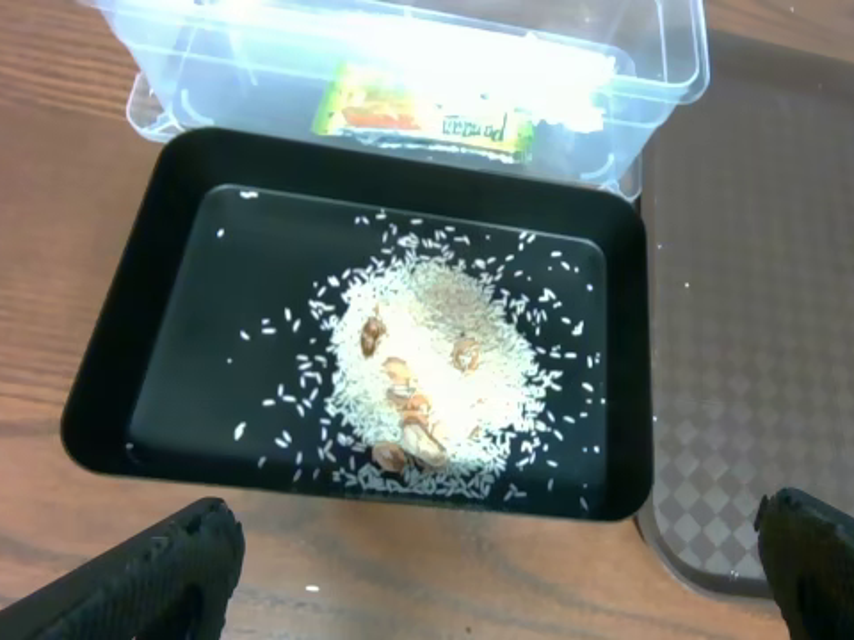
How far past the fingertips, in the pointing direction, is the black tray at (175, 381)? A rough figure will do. 18 cm.
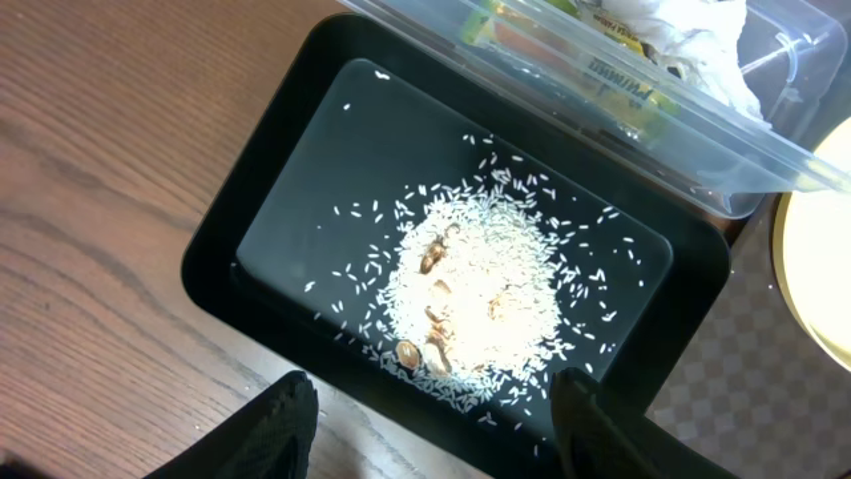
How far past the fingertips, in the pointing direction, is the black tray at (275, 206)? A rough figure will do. 19 cm.
